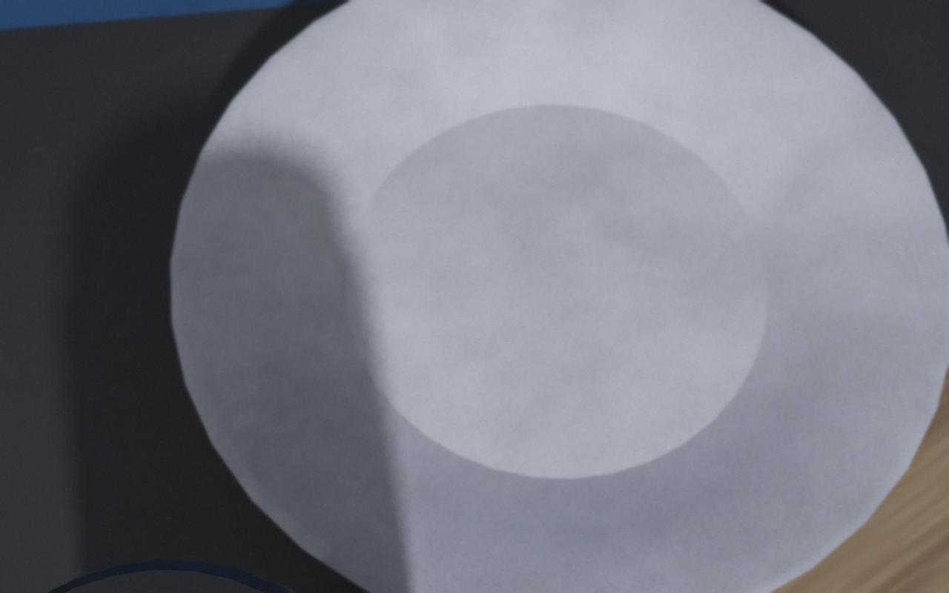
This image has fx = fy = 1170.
Estimate depth: the plate at 562,296. (in m) Answer: Maybe 0.325m.
checking depth order, the spot at pixel 227,285 or the spot at pixel 38,105 nearer the camera? Answer: The spot at pixel 227,285 is closer to the camera.
Is the spot at pixel 749,187 more than 0.2m from where the picture was taken? Write 1 for yes and 0 for no. Answer: 1
Please report the distance between the lens and the spot at pixel 878,176. (in m) Answer: 0.324m, roughly.
What distance is there between the plate at 562,296 and the spot at pixel 111,104, in m? Answer: They're about 0.154m apart.
which is nearer, the spot at pixel 111,104 or the spot at pixel 209,279 Answer: The spot at pixel 209,279, by the look of it.
